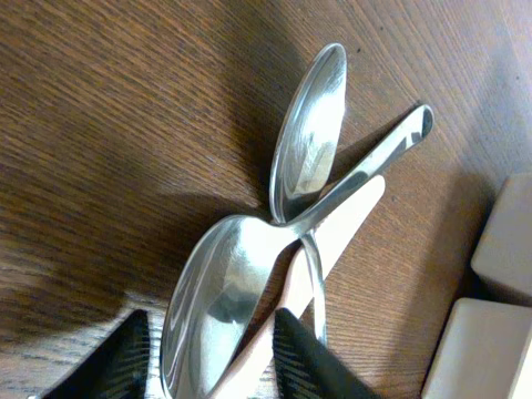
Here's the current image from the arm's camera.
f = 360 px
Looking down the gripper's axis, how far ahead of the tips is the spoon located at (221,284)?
Approx. 0.011 metres.
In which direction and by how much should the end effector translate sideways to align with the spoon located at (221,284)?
Right 0.003 metres.
